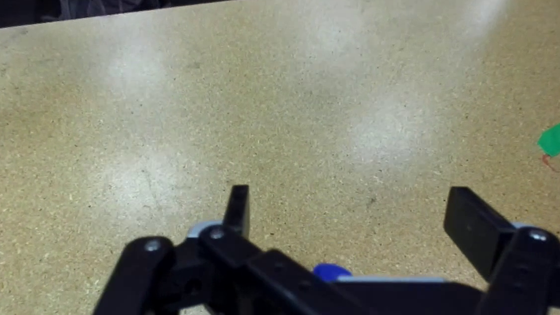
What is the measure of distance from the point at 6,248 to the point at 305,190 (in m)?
0.244

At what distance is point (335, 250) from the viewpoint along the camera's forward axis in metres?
0.301

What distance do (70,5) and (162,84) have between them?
130.7 cm

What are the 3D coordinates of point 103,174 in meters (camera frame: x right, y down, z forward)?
(-0.157, 0.015, 0.325)

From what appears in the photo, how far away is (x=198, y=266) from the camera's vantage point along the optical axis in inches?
4.40

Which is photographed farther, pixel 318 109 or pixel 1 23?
pixel 1 23

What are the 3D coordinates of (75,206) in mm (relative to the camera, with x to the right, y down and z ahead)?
(-172, 41, 308)

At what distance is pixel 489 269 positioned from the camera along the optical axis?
0.419 feet

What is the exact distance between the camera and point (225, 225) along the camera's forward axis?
4.80 inches

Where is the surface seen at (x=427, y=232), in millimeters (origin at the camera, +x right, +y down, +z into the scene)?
(127, 65, 314)

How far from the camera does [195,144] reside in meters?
0.346

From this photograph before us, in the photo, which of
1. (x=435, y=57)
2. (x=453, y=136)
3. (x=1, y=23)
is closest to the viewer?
(x=453, y=136)

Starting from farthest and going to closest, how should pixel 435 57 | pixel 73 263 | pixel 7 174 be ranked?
1. pixel 435 57
2. pixel 7 174
3. pixel 73 263

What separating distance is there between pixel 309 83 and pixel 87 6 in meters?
1.328

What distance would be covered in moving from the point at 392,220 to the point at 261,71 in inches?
8.15

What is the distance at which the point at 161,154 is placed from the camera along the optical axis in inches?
13.33

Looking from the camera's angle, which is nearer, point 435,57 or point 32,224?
point 32,224

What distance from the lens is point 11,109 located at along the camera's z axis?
0.356m

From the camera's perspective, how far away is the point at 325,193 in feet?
1.069

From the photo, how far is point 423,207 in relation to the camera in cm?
32.5

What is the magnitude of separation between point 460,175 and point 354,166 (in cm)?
10.0

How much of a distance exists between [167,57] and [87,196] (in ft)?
0.572

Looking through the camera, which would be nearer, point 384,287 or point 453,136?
point 384,287
